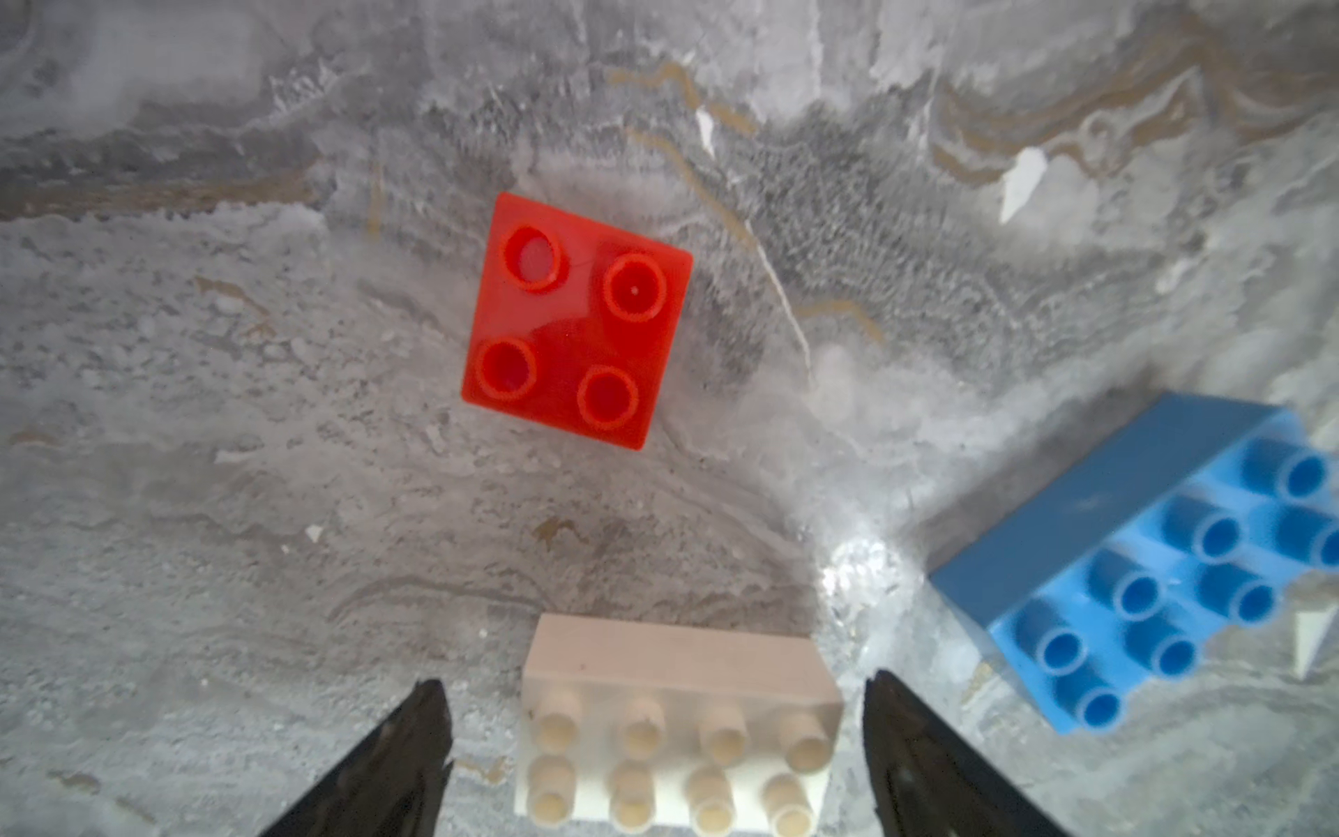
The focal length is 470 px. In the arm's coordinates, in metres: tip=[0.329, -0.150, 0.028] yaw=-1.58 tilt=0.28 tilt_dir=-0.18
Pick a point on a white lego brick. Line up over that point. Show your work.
White lego brick: pixel (681, 725)
Going straight down, the gripper lands at: (657, 693)
Gap right in the image ≈ 0.005 m
Gap up in the image ≈ -0.005 m
Image right, in the arm's axes = (cos(yaw), sin(yaw)) = (cos(-1.58), sin(-1.58)) = (-0.009, -1.000)
Image up, in the arm's axes = (-sin(yaw), cos(yaw)) = (1.000, -0.009)
Move = gap right * image right + gap up * image up = 0.005 * (-0.009, -1.000) + (-0.005) * (1.000, -0.009) = (-0.005, -0.005) m
New position = tip + move = (0.329, -0.150) + (-0.005, -0.005) = (0.324, -0.155) m
Length of the move = sqrt((-0.005)^2 + (-0.005)^2) = 0.007 m
Lined up before moving (within 0.02 m)? 0.007 < 0.02, so yes
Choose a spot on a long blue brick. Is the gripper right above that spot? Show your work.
Long blue brick: pixel (1160, 547)
Going straight down, the gripper lands at: (657, 693)
Gap right in the image ≈ 0.098 m
Gap up in the image ≈ 0.028 m
Image right, in the arm's axes = (cos(yaw), sin(yaw)) = (cos(-1.58), sin(-1.58)) = (-0.009, -1.000)
Image up, in the arm's axes = (-sin(yaw), cos(yaw)) = (1.000, -0.009)
Move = gap right * image right + gap up * image up = 0.098 * (-0.009, -1.000) + 0.028 * (1.000, -0.009) = (0.027, -0.098) m
New position = tip + move = (0.329, -0.150) + (0.027, -0.098) = (0.356, -0.248) m
Length of the move = sqrt(0.027^2 + (-0.098)^2) = 0.102 m
Lined up (within 0.02 m)? 0.102 >= 0.02, so no
